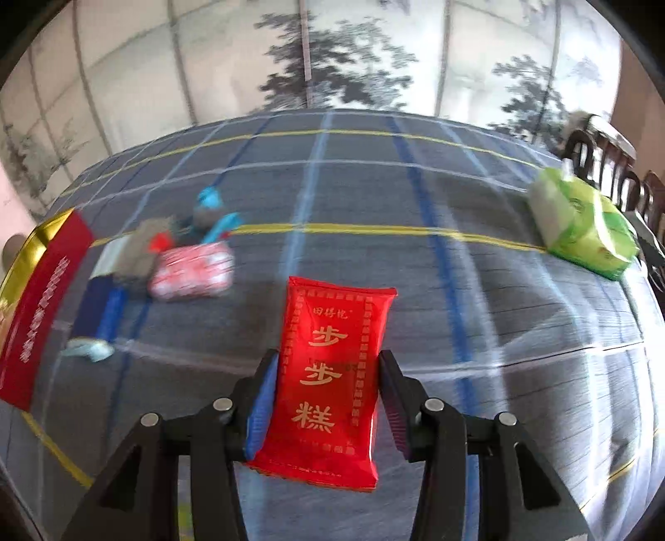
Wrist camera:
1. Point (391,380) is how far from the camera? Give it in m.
Looks like 0.092 metres.
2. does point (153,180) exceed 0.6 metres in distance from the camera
no
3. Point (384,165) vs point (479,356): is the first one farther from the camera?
yes
